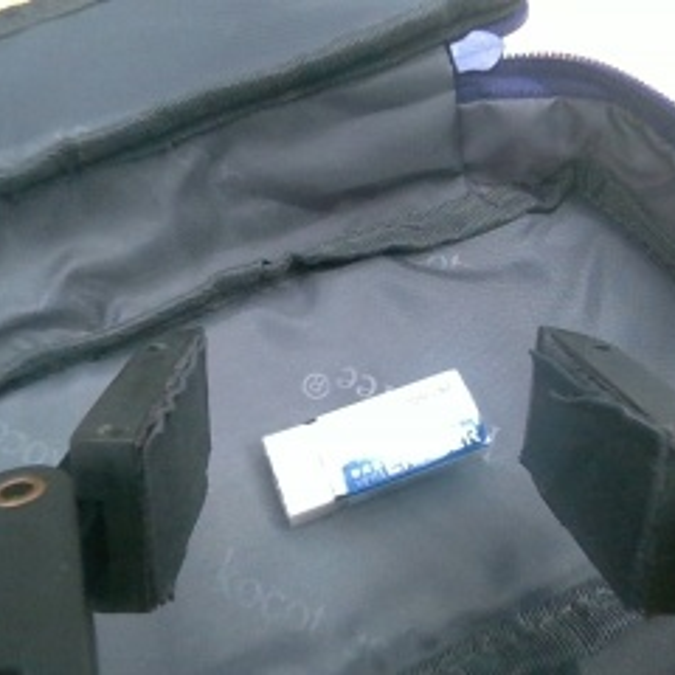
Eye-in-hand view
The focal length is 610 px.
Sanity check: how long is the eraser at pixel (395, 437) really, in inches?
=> Roughly 1.7 inches.
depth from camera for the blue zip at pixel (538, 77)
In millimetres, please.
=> Somewhere near 145 millimetres.
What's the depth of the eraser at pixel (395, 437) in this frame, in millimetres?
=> That's 121 millimetres.
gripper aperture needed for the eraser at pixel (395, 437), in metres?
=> Roughly 0.017 metres.
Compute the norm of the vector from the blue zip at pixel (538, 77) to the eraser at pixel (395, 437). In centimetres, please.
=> Approximately 9.3 centimetres.
